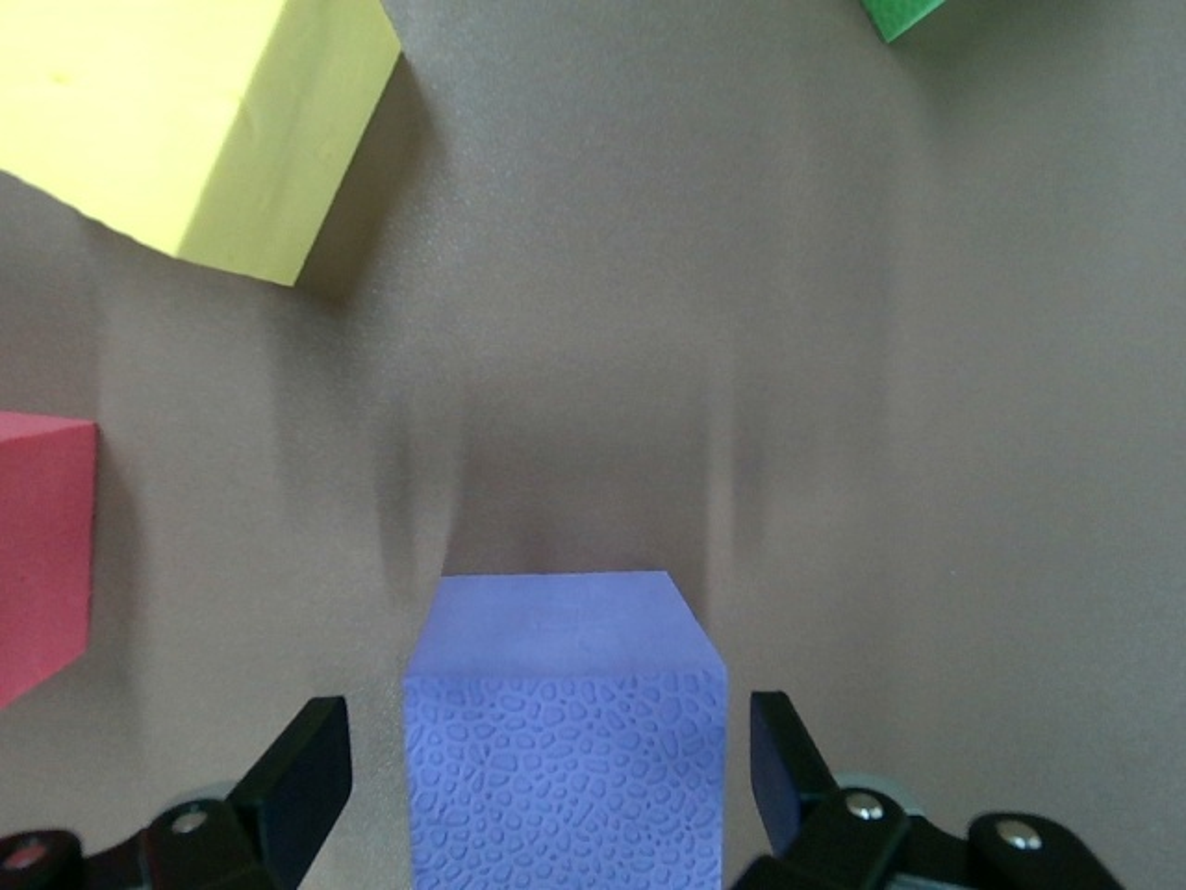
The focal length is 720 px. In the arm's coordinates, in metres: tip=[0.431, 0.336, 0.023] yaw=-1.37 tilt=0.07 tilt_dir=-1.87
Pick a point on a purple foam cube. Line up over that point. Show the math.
Purple foam cube: pixel (566, 735)
Going straight down, the gripper lands at: (550, 709)
Offset right in the picture: about 0.002 m
Offset up in the picture: about 0.012 m, after correcting for the viewing angle (in raw pixels, the point is below the landing spot)
Picture right, in the arm's axes = (cos(yaw), sin(yaw)) = (cos(-1.37), sin(-1.37)) = (0.199, -0.980)
Picture up, in the arm's axes = (-sin(yaw), cos(yaw)) = (0.980, 0.199)
Move = offset right * picture right + offset up * picture up = 0.002 * (0.199, -0.980) + 0.012 * (0.980, 0.199) = (0.012, 0.000) m
Goal = tip + move = (0.431, 0.336) + (0.012, 0.000) = (0.443, 0.336) m
Length of the move = sqrt(0.012^2 + 0.000^2) = 0.012 m
Lined up already (within 0.02 m)? 0.012 < 0.02, so yes
